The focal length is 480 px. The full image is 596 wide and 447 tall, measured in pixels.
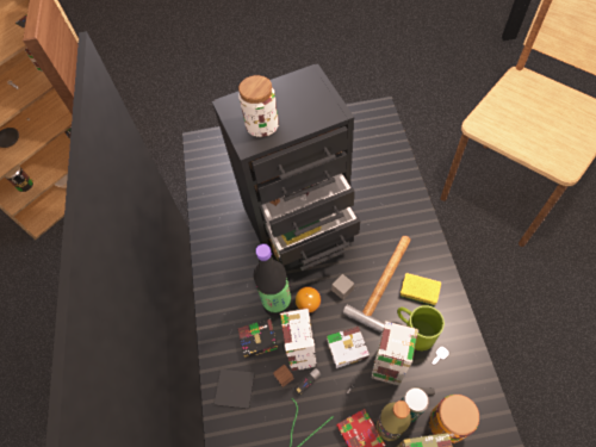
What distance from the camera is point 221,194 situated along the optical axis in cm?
146.2

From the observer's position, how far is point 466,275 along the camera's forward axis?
1.944 m

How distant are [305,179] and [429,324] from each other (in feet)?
1.603

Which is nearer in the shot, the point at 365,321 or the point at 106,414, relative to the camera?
the point at 106,414

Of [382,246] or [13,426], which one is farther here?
[13,426]

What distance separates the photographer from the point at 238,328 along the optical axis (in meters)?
1.203

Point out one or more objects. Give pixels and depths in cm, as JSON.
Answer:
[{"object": "bottle", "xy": [393, 421], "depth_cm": 92.7}, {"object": "box", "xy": [360, 435], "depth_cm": 105.3}, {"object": "can", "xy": [416, 402], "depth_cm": 98.2}]

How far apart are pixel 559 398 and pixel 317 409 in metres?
1.067

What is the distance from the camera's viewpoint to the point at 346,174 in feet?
3.878

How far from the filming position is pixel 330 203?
1.141m

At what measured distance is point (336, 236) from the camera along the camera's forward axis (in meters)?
1.206

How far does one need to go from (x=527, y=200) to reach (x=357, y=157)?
103.9 centimetres

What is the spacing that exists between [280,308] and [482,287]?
3.510 ft

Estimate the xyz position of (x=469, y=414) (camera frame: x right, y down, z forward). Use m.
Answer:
(0.357, 0.397, 0.972)

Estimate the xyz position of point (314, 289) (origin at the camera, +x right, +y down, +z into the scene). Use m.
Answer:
(0.042, 0.170, 1.229)

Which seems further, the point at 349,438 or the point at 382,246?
the point at 382,246

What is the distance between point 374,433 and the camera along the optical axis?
1054mm

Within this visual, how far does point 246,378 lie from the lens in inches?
45.55
